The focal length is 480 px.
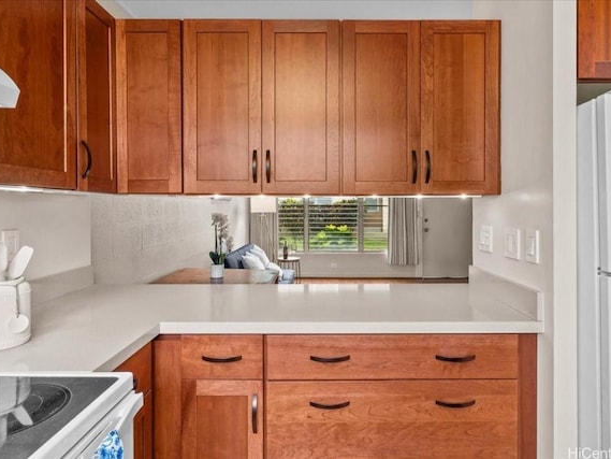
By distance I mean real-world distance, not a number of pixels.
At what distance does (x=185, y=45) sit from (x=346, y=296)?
1291mm

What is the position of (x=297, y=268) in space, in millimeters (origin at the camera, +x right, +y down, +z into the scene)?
(-135, 698, 8683)

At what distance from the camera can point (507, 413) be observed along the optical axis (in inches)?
66.5

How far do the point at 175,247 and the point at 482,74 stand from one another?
3.26m

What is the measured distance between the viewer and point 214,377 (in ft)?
5.56

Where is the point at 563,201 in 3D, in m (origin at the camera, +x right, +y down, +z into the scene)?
(0.84, -0.09, 1.56)

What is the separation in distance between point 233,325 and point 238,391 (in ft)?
0.78

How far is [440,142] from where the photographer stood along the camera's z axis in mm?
2029

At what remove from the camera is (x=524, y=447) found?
1.68 meters

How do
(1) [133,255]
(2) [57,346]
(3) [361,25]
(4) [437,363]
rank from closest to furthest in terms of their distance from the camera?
(2) [57,346], (4) [437,363], (3) [361,25], (1) [133,255]

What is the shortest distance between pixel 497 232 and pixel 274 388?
1.16m

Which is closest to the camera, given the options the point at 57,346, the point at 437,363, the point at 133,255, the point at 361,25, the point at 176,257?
the point at 57,346

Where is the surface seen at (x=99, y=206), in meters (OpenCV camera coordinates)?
(-1.13, -0.12, 2.65)

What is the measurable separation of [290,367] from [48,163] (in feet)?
3.39

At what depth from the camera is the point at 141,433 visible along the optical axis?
61.8 inches

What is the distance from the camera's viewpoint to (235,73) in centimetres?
206

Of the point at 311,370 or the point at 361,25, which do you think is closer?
the point at 311,370

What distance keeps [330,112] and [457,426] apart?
132cm

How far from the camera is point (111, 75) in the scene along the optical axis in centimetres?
203

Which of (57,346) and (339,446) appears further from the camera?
(339,446)

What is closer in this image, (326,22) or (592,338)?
(592,338)

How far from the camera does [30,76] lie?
1.44 m

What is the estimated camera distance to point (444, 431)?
1682 millimetres
